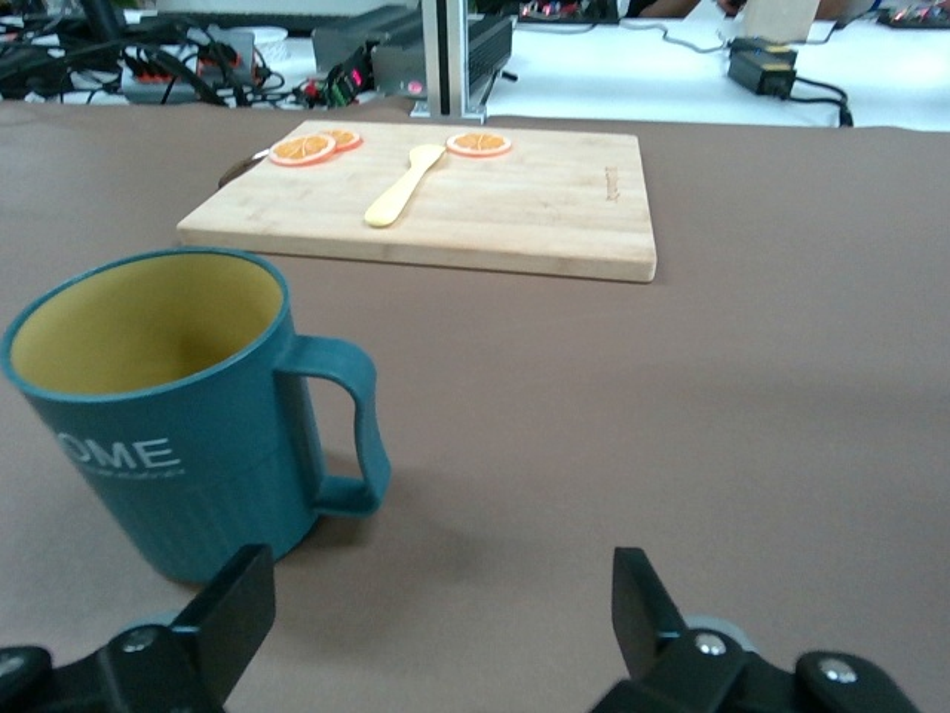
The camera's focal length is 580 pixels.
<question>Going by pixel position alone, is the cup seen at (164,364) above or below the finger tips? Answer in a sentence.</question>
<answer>In the photo, the cup seen at (164,364) is above the finger tips.</answer>
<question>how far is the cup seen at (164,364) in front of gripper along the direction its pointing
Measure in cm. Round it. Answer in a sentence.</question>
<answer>Along the tool axis, the cup seen at (164,364) sits beyond the tool tip by 7 cm.</answer>
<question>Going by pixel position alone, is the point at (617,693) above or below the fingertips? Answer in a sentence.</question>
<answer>The point at (617,693) appears below the fingertips in the photo.</answer>
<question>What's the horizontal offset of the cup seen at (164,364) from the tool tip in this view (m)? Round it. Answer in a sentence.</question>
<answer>The arm's lateral step to align the jaws with the cup seen at (164,364) is 0.12 m to the left.</answer>
